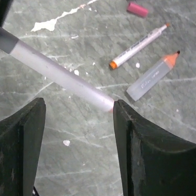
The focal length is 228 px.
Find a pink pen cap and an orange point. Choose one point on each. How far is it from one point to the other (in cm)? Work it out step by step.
Pink pen cap: at (138, 9), depth ~ 34.0 cm
Orange point: at (149, 77), depth ~ 34.2 cm
Offset across the image ~ 10.3 cm
Depth offset = 34.2 - 34.0 = 0.2 cm
Total distance = sqrt(offset across the image**2 + depth offset**2) = sqrt(10.3**2 + 0.2**2) = 10.3 cm
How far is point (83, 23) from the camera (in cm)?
33.9
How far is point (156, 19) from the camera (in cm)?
35.3
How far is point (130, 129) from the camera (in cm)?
9.1
